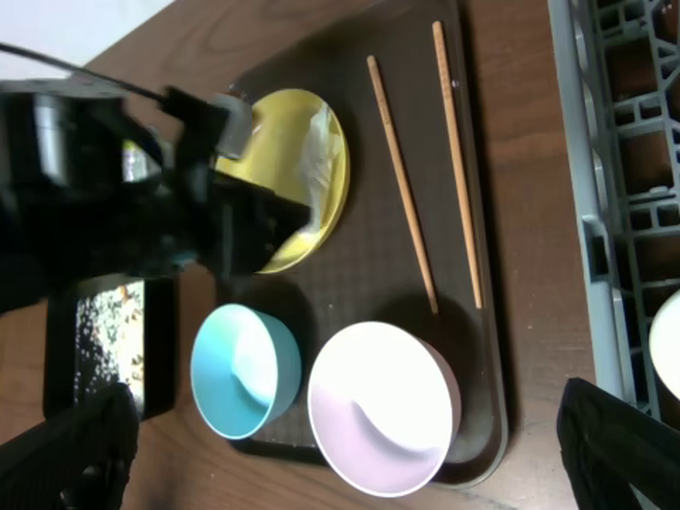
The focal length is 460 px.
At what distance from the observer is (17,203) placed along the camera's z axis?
0.245 meters

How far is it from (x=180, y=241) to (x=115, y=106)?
97mm

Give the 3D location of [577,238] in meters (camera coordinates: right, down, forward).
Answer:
(0.157, -0.011, 0.303)

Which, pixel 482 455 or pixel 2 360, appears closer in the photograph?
pixel 482 455

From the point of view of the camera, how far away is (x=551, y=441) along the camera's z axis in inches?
11.72

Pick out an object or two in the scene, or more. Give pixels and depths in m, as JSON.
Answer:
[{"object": "plate", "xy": [279, 148], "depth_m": 0.472}]

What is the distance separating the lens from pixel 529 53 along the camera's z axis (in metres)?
0.335

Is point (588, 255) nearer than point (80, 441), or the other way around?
point (80, 441)

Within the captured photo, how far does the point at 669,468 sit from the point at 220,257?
0.978 feet

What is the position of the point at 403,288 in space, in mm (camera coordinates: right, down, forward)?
(51, 27, 374)

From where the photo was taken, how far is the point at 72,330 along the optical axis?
0.703 meters

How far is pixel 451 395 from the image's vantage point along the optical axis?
0.299 metres

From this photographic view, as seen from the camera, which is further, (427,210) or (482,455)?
(427,210)

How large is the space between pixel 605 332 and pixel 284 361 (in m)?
0.270

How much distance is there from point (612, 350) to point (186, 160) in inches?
11.08

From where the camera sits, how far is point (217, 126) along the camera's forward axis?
0.321 m

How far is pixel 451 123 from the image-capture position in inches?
14.19

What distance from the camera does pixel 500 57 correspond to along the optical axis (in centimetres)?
34.8
